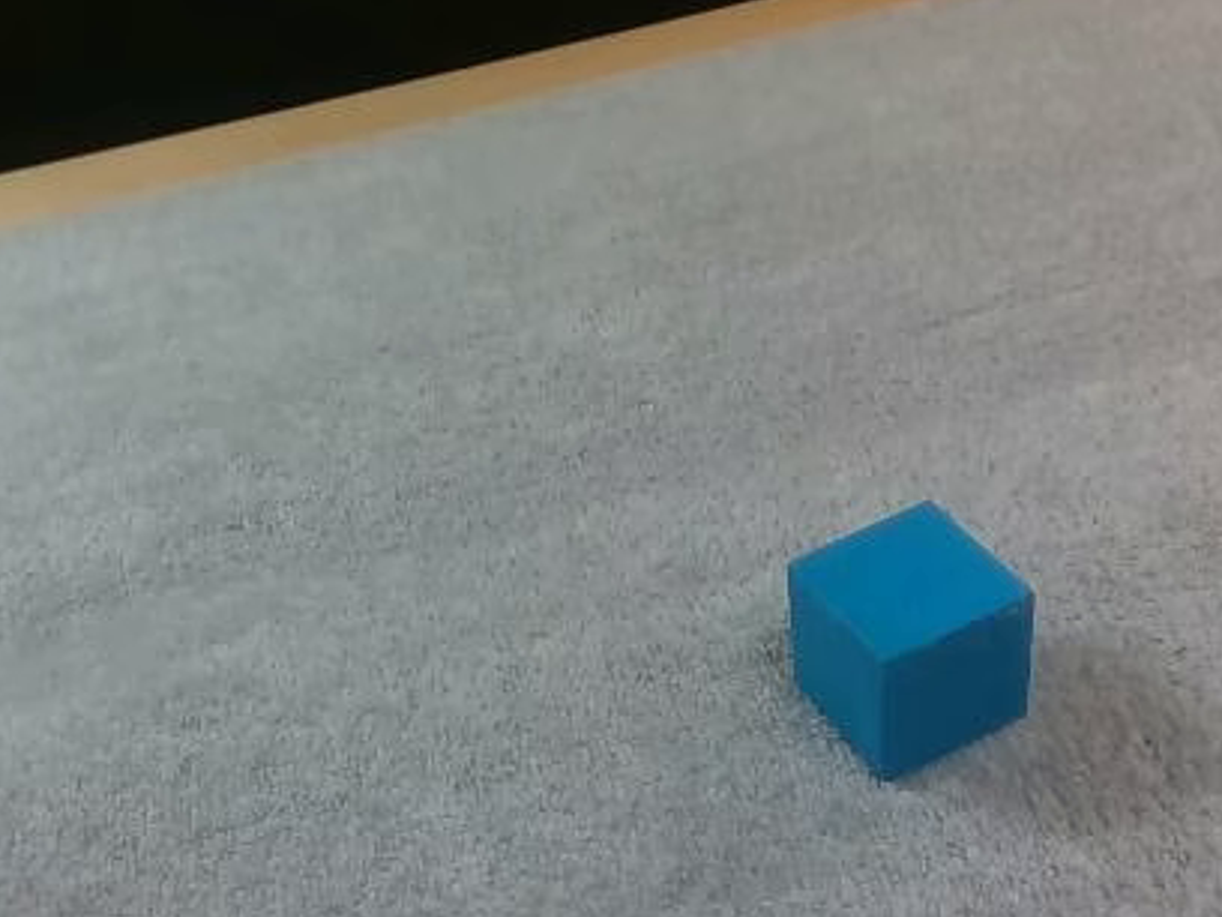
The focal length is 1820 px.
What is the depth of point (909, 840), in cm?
40.6
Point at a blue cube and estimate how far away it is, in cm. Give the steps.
Location: (909, 624)
Opposite edges: (804, 688), (1023, 583)
Size in the image = √((1023 − 804)² + (688 − 583)²) = 243 px
True size ≈ 5.8 cm
Distance = focal length × true size / size in the image = 1820 × 5.8 / 243 = 43.4 cm
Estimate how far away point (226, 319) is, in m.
0.603
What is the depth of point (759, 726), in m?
0.437
